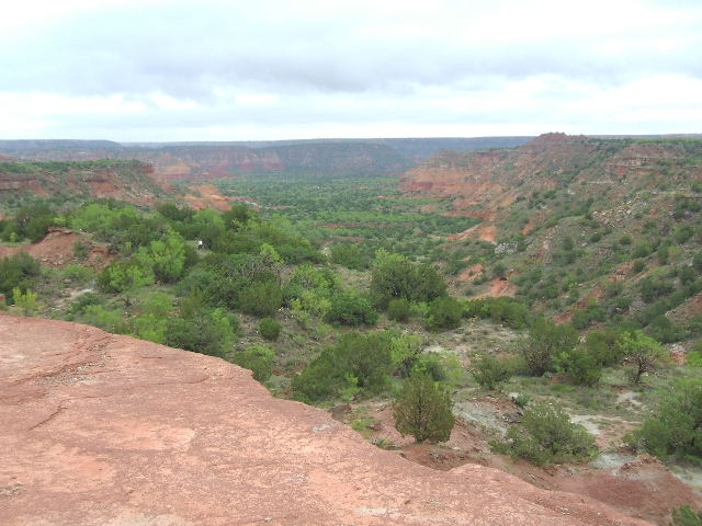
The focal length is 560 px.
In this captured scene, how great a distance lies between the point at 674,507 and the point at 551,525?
18.6 feet

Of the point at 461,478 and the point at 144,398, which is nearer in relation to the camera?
the point at 461,478

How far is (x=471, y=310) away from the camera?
101ft

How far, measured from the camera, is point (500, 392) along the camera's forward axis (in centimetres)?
1850

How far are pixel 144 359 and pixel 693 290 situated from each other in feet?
97.4

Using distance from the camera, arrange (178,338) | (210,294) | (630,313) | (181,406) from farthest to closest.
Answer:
(630,313), (210,294), (178,338), (181,406)

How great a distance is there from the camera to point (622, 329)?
27.4m

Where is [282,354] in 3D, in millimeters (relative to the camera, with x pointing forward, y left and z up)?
(22484, 2773, -3705)

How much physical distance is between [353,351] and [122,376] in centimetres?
837

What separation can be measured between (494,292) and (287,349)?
2584 centimetres

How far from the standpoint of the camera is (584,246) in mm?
45844

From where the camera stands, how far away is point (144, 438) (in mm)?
9320

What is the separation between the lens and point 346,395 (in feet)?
56.9

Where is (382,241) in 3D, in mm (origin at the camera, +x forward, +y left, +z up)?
(74375, -4183, 2862)

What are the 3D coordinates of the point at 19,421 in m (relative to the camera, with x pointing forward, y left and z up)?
(9.78, 5.84, -2.79)

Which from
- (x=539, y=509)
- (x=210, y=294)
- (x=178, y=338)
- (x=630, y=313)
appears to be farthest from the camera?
(x=630, y=313)

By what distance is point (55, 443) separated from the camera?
29.7 feet

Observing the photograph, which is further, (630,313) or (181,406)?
(630,313)

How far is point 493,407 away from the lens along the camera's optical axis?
54.6ft

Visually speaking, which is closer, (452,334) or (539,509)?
(539,509)

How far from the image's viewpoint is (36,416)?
9.96 meters

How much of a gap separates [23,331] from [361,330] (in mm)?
15166

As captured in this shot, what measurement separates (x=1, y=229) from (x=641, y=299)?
4173 centimetres
